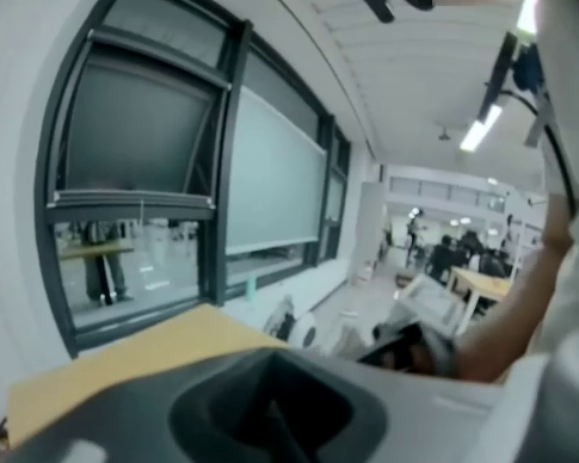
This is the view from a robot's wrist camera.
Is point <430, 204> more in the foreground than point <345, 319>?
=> No
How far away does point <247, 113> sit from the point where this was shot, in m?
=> 1.26 meters
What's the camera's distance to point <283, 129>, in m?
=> 1.62 meters
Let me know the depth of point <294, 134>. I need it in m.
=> 1.76 meters
